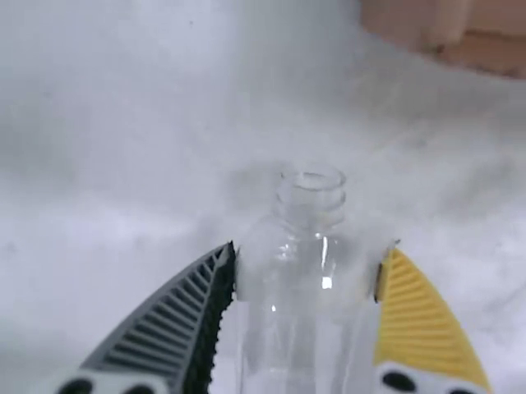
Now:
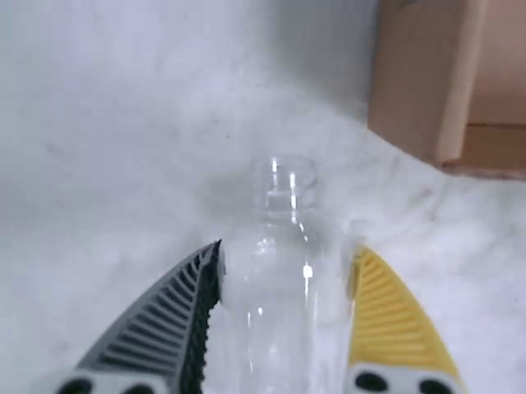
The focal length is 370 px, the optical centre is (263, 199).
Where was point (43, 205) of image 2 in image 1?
out of view
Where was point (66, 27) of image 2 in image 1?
out of view
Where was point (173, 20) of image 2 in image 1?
out of view
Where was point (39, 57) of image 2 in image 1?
out of view
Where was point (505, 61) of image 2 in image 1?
out of view
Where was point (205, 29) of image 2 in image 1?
out of view
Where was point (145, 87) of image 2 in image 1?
out of view
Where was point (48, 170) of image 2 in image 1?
out of view
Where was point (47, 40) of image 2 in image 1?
out of view
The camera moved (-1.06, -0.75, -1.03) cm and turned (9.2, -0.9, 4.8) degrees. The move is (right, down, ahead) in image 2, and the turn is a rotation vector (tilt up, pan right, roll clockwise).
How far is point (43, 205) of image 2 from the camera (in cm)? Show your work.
In image 1: out of view, so can't triangulate
Depth by eye ≈ 13.3 cm
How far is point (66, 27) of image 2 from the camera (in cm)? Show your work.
In image 1: out of view, so can't triangulate
Depth by eye ≈ 11.6 cm
